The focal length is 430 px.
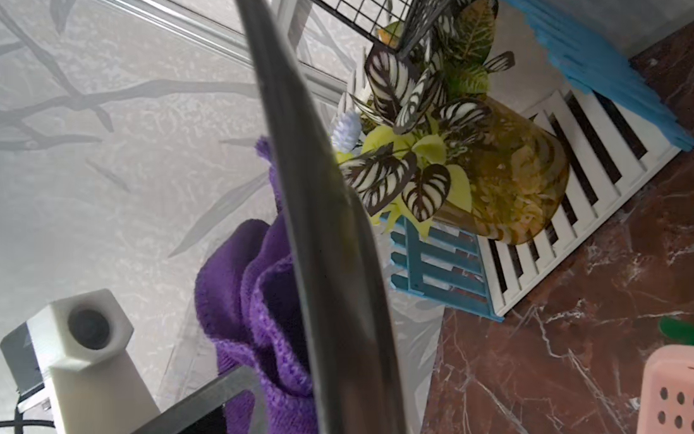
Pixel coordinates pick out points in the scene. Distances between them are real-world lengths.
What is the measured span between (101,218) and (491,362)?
59.0 cm

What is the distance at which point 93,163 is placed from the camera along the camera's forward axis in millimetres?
670

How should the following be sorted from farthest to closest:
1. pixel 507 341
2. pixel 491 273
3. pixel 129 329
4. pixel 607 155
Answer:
pixel 491 273
pixel 507 341
pixel 607 155
pixel 129 329

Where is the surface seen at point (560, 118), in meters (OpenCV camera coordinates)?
(0.277, -0.116, 0.537)

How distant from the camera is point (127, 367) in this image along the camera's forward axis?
22.2 cm

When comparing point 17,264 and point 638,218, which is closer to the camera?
point 638,218

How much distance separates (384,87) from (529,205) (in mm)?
235

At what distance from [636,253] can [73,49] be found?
78.5 cm

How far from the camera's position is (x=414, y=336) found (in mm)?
757

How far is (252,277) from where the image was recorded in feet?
0.534

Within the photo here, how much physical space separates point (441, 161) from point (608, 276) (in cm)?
21.4

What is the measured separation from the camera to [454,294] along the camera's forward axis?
54.7 cm

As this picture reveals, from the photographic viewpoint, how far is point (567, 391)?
1.360 feet

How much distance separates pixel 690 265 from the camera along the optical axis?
336 mm

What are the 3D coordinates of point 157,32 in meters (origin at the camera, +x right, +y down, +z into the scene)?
(-0.292, -0.264, 0.722)

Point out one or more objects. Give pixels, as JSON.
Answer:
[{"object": "plate", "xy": [316, 202]}]

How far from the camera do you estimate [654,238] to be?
376mm

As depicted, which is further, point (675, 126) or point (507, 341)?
point (507, 341)
